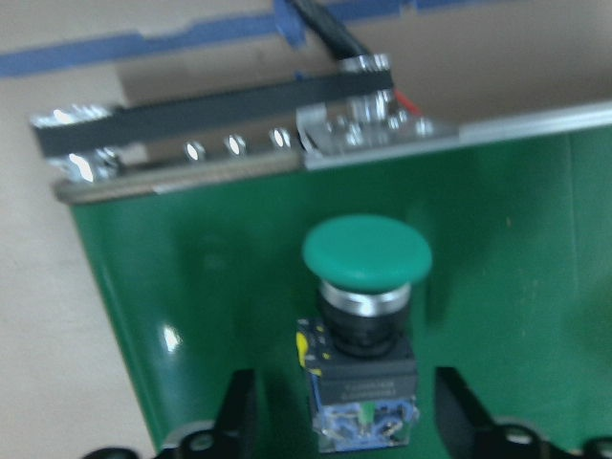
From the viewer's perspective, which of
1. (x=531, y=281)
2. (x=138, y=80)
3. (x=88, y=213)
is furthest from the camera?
(x=138, y=80)

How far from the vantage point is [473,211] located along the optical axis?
0.155 meters

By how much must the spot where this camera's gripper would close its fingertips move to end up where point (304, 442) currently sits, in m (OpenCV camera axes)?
(-0.014, 0.029, 0.022)

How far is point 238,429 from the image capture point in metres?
0.118

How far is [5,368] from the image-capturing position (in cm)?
23.9

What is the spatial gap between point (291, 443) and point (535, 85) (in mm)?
200

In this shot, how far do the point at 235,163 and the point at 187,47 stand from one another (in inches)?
3.24

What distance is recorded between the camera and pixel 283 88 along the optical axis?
0.155 metres

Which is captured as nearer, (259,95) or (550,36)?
(259,95)

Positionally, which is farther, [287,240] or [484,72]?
[484,72]

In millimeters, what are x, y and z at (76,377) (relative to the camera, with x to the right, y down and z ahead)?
(-129, 81, 246)

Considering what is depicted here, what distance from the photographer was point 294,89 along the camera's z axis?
0.156 m

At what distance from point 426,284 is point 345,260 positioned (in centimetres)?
4.0

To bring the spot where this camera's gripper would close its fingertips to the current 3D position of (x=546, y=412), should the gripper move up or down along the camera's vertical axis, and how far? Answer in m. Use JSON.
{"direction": "down", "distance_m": 0.021}

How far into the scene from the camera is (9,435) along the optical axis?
10.06 inches

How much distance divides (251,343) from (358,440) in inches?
2.11

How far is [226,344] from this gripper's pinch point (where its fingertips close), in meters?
0.046

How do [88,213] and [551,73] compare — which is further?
[551,73]

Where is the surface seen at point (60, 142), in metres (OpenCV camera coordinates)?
(-0.075, -0.027, 0.134)

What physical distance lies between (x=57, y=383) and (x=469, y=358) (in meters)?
0.218

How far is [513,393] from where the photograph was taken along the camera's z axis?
0.612 feet

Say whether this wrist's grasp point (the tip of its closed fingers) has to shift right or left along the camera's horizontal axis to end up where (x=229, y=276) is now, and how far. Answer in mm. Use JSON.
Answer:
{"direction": "left", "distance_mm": 40}

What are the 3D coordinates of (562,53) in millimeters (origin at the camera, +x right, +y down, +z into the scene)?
(122, -86, 213)

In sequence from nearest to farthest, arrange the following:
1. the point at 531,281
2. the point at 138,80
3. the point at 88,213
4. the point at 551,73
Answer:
the point at 88,213 < the point at 531,281 < the point at 138,80 < the point at 551,73

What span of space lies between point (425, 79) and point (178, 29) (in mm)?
113

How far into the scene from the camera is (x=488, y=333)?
0.572 ft

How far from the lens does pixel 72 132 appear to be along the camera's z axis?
134mm
